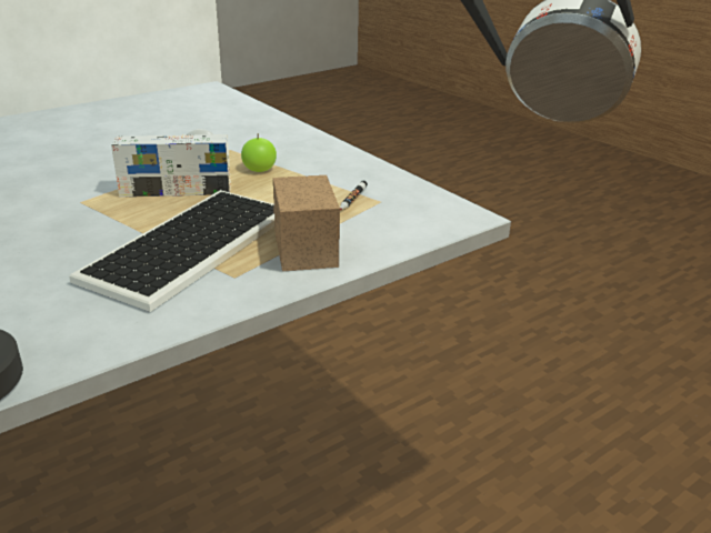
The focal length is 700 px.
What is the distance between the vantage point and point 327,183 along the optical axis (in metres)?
0.939

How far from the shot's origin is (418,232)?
3.312ft

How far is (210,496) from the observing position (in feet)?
4.546

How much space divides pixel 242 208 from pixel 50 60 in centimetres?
70.5

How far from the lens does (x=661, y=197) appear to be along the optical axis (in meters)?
2.706

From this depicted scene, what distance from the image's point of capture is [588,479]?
145.0 centimetres

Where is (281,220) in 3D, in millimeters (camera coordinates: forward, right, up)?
(867, -91, 57)

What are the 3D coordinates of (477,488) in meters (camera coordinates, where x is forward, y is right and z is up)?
(1.422, 0.245, -0.446)

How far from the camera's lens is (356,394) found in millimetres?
1663

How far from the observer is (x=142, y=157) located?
1065mm

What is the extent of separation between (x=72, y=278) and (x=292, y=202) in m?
0.285

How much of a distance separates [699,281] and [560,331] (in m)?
0.566

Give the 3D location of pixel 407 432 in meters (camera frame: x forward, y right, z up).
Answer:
(1.556, 0.114, -0.366)

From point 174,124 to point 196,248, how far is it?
56.8 cm

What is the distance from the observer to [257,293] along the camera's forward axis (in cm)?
85.8

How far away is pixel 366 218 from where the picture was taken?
1047 millimetres
